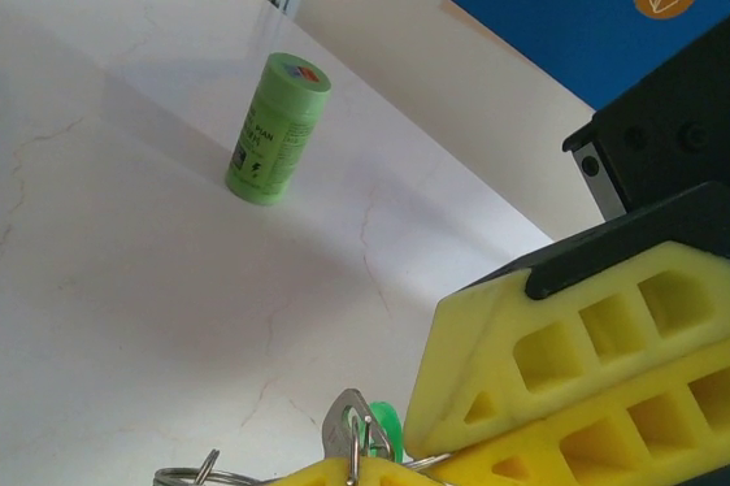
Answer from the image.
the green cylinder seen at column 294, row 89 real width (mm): 47
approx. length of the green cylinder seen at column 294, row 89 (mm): 114
